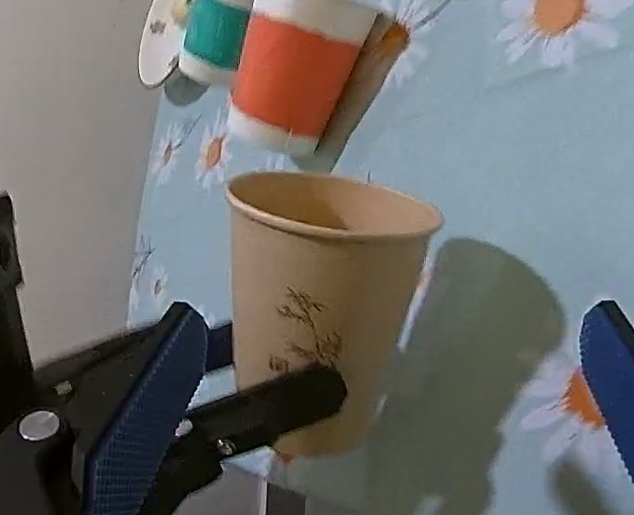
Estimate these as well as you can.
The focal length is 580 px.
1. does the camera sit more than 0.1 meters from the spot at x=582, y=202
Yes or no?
yes
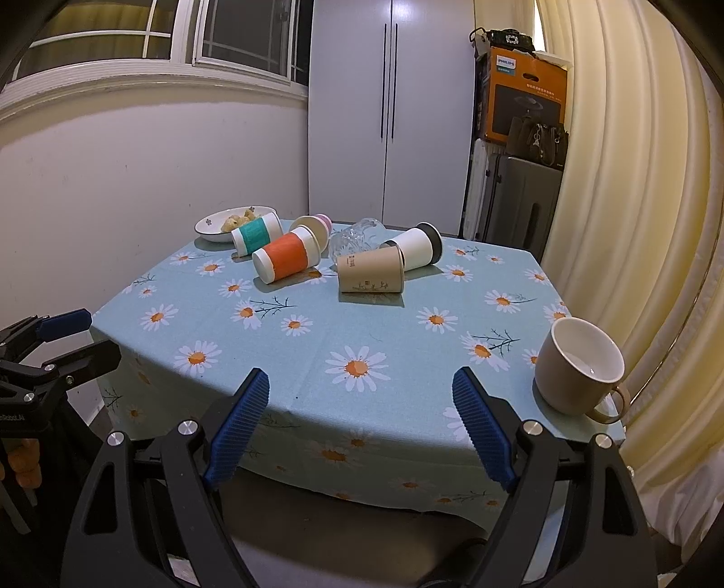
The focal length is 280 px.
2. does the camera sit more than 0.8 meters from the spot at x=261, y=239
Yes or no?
no
